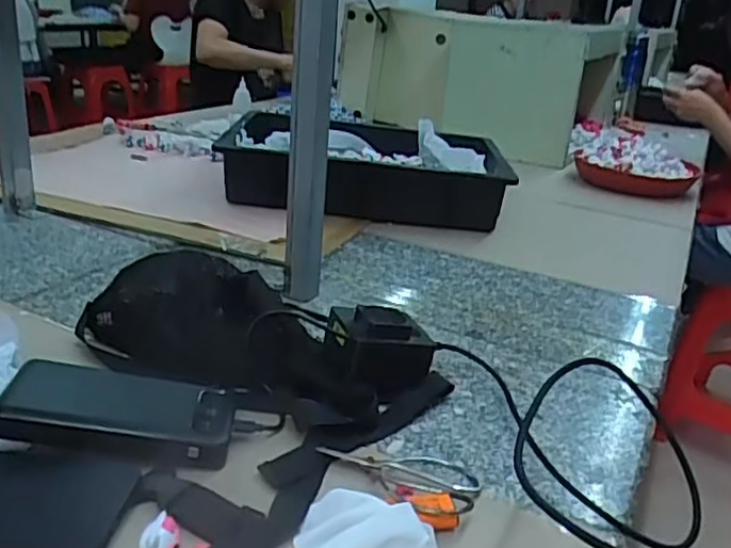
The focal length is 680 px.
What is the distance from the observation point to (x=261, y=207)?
1.044 meters

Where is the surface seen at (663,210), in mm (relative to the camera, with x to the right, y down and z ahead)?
(575, -122, 1316)

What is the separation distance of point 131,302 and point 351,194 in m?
0.434

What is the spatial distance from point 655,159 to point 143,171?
1.038m

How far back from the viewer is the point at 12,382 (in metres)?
0.491

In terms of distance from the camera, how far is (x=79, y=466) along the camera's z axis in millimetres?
447

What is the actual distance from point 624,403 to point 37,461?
47.2 centimetres

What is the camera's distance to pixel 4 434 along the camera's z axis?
1.479 feet

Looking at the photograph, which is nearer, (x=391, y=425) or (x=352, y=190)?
(x=391, y=425)

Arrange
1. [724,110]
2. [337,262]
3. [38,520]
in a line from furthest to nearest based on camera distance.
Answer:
[724,110]
[337,262]
[38,520]

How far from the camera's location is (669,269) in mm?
1194

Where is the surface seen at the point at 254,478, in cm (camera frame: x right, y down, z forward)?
(-7.7, 14.1, 47.1)

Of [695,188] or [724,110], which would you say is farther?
[724,110]

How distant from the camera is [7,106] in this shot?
0.927 meters

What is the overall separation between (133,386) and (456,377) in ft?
0.937

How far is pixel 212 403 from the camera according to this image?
509 mm

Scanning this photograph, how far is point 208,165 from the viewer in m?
1.292

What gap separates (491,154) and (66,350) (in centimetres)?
75.6

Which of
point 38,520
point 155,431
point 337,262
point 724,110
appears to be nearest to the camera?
point 38,520

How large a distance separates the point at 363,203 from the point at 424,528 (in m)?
0.675

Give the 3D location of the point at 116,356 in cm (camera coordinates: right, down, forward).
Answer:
(-22.2, 7.4, 60.9)

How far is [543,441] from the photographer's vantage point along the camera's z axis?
0.545 metres

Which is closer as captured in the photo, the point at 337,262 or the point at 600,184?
the point at 337,262
